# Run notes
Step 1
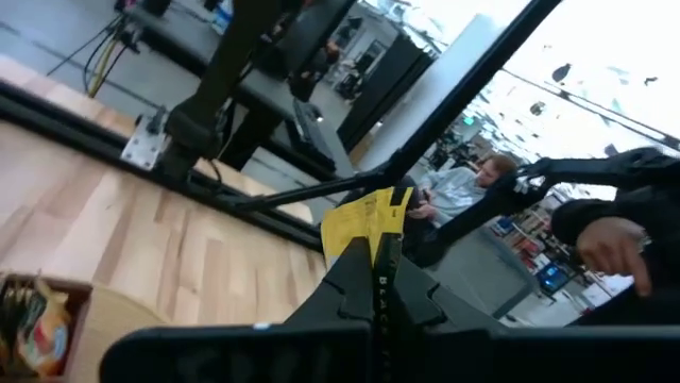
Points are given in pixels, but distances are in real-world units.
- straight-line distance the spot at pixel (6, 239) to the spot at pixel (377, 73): 3.97 m
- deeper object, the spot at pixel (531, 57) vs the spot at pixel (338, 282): the spot at pixel (531, 57)
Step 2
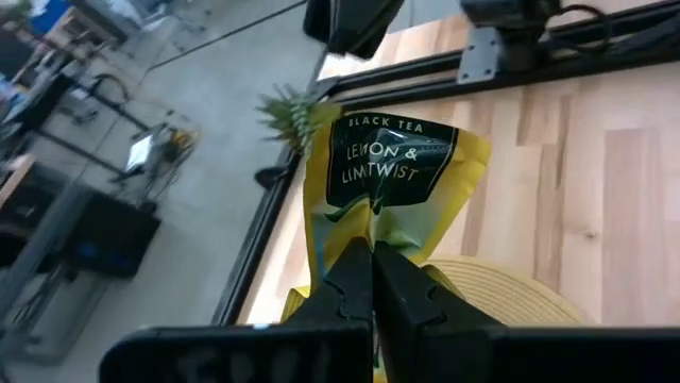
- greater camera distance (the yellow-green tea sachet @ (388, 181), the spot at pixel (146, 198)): the spot at pixel (146, 198)
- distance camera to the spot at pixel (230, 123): 2.82 m
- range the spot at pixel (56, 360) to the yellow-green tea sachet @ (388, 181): 3.35 m
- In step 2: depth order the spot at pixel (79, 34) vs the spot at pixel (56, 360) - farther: the spot at pixel (79, 34)
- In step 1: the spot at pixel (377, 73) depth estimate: 3.99 m
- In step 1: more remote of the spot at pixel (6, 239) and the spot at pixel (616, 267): the spot at pixel (616, 267)
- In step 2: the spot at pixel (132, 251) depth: 2.45 m
